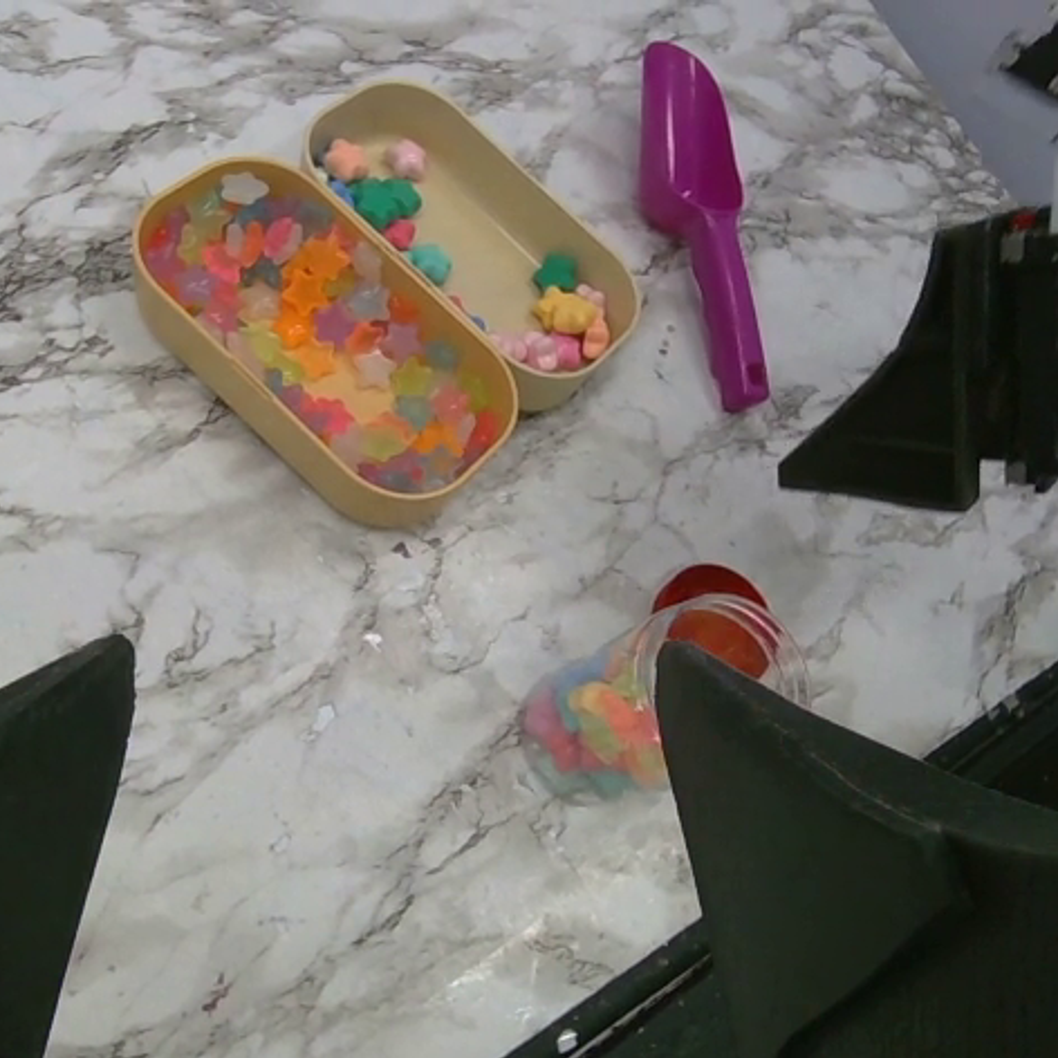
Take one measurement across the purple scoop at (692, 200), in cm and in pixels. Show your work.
Physical span ≈ 22.5 cm
Edges: (661, 44), (734, 411)
Span in the image = sqrt((734 - 661)^2 + (411 - 44)^2) = 374 px
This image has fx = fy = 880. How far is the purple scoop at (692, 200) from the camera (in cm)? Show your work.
Distance = focal length * physical span / span in the image = 880 * 22.5 / 374 = 52.9 cm
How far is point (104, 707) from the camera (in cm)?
13.4
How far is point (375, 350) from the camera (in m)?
0.432
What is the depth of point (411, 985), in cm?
34.8
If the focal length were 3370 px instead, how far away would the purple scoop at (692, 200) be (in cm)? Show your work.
Distance = focal length * physical span / span in the image = 3370 * 22.5 / 374 = 202.7 cm
